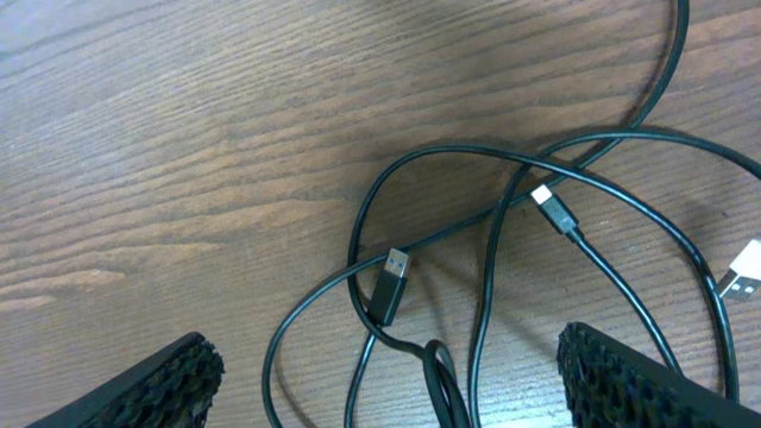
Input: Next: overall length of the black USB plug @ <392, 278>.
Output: 1.5 inches, roughly.
